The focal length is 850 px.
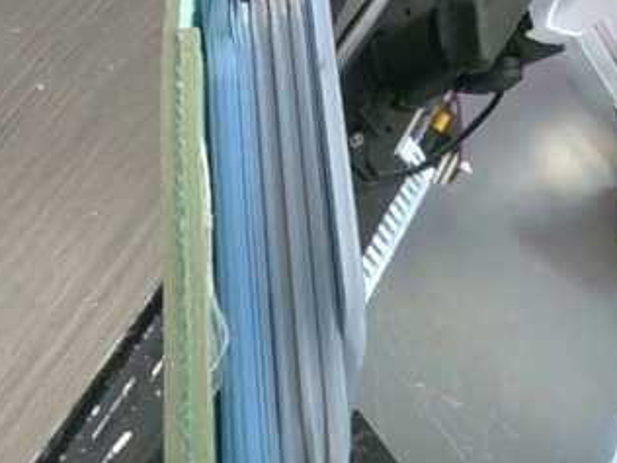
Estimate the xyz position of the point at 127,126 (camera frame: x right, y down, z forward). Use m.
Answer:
(-0.110, -0.063, 0.518)

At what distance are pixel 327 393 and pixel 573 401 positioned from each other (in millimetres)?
751

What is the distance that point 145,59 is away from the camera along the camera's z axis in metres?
0.537

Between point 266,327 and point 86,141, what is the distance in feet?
1.455

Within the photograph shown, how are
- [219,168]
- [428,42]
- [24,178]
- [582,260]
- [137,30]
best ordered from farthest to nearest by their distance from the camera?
[582,260] > [428,42] > [137,30] > [24,178] > [219,168]

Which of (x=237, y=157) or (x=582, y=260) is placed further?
(x=582, y=260)

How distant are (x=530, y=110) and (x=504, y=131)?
52 mm

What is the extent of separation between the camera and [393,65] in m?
0.653

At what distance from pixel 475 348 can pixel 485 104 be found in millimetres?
220

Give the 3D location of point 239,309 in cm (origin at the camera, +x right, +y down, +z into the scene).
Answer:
(-0.6, 0.7, 7.6)

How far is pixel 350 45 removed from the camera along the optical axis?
2.179 feet

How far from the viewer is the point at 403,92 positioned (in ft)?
2.161

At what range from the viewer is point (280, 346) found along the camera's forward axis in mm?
76

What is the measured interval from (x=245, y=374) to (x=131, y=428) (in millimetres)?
426

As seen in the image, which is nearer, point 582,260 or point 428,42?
point 428,42

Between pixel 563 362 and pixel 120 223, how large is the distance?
1.506 feet

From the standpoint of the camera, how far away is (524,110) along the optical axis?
804 millimetres

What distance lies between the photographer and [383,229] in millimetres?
647

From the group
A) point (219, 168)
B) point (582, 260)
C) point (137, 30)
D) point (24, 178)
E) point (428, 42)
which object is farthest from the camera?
point (582, 260)

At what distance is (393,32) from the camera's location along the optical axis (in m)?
0.660

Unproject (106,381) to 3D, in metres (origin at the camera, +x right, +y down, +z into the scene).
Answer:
(-0.116, 0.087, 0.476)

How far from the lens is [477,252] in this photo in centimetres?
71.9
